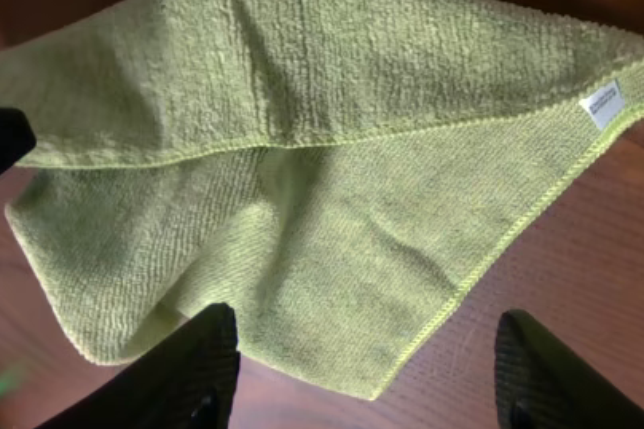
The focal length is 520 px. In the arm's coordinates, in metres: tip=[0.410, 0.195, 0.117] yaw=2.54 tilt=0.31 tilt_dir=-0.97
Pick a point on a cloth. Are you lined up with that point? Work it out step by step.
Cloth: at (311, 122)
Where the gripper would land: (453, 155)
Gap right in the image ≈ -0.054 m
Gap up in the image ≈ 0.013 m
Image right, in the arm's axes = (cos(yaw), sin(yaw)) = (cos(2.54), sin(2.54)) = (-0.824, 0.566)
Image up, in the arm's axes = (-sin(yaw), cos(yaw)) = (-0.566, -0.824)
Move = gap right * image right + gap up * image up = -0.054 * (-0.824, 0.566) + 0.013 * (-0.566, -0.824) = (0.037, -0.041) m
Goal = tip + move = (0.410, 0.195) + (0.037, -0.041) = (0.447, 0.154) m
Distance to move = sqrt(0.037^2 + (-0.041)^2) = 0.055 m
Lined up (within 0.02 m)? 0.055 >= 0.02, so no
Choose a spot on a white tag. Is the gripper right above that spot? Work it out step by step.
White tag: at (601, 104)
Where the gripper would land: (453, 155)
Gap right in the image ≈ 0.049 m
Gap up in the image ≈ 0.026 m
Image right, in the arm's axes = (cos(yaw), sin(yaw)) = (cos(2.54), sin(2.54)) = (-0.824, 0.566)
Image up, in the arm's axes = (-sin(yaw), cos(yaw)) = (-0.566, -0.824)
Move = gap right * image right + gap up * image up = 0.049 * (-0.824, 0.566) + 0.026 * (-0.566, -0.824) = (-0.055, 0.006) m
Goal = tip + move = (0.410, 0.195) + (-0.055, 0.006) = (0.355, 0.201) m
Distance to move = sqrt((-0.055)^2 + 0.006^2) = 0.055 m
Lined up (within 0.02 m)? 0.055 >= 0.02, so no
